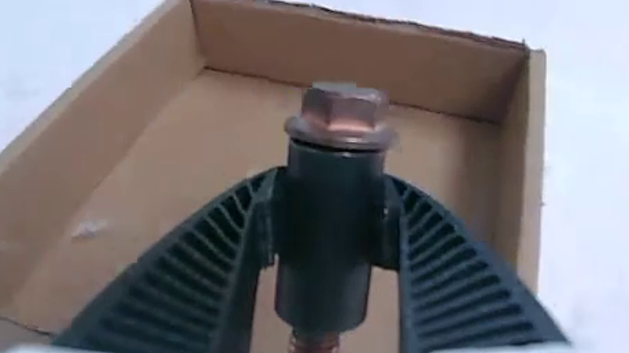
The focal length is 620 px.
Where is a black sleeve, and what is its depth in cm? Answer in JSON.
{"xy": [322, 231], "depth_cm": 11.7}
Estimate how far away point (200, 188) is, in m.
0.233
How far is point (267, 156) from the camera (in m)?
0.244
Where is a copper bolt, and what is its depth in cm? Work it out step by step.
Location: (337, 116)
Edges: (298, 113), (386, 119)
Span in the image = sqrt((386 - 298)^2 + (119 - 113)^2) = 88 px
Physical span: about 1.7 cm
Depth = focal length * physical span / span in the image = 620 * 1.7 / 88 = 12.0 cm
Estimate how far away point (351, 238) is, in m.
0.119
